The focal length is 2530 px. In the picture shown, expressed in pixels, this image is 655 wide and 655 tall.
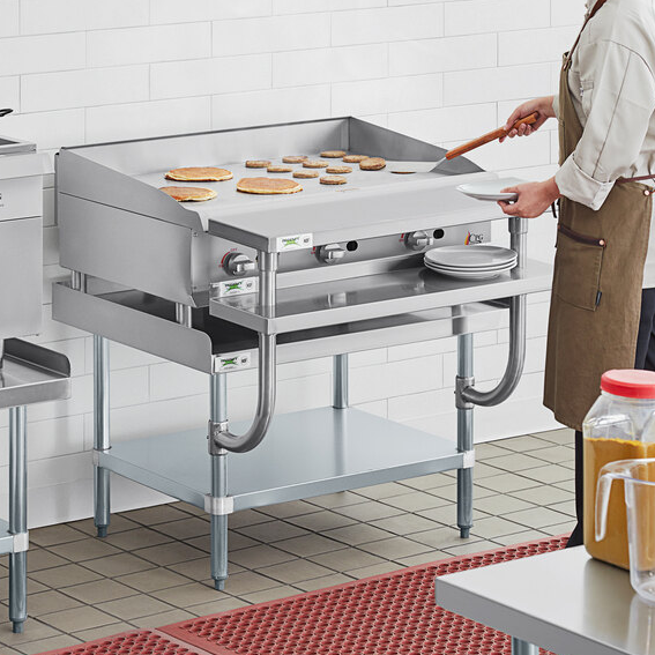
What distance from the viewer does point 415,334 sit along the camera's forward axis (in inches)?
310

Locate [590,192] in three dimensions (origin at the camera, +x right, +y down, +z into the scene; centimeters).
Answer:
(67, -35, 647)

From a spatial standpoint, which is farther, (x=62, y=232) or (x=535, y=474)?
(x=535, y=474)

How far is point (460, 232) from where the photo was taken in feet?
27.3

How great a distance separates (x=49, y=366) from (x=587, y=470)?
3691 millimetres

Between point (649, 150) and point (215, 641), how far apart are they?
5.89 ft

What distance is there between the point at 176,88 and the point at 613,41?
8.39ft

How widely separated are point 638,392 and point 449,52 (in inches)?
243

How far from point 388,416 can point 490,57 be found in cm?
146

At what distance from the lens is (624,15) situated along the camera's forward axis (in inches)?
254

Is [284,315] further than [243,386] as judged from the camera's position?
No

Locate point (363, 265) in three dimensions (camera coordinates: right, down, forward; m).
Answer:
(0.11, -0.20, 7.93)

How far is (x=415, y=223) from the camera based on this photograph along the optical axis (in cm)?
742

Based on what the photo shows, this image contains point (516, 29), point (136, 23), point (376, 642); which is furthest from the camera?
point (516, 29)

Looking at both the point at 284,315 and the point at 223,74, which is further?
the point at 223,74

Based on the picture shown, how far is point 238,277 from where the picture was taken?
24.1 ft

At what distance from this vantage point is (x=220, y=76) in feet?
28.9

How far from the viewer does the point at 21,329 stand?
7073mm

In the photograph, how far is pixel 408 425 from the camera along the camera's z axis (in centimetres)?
995

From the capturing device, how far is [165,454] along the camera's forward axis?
8.46 meters

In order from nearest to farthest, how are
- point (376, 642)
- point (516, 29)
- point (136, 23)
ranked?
point (376, 642) → point (136, 23) → point (516, 29)

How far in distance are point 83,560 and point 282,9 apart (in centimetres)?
216

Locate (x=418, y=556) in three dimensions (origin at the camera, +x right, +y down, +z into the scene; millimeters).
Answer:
(294, 737, 8151)
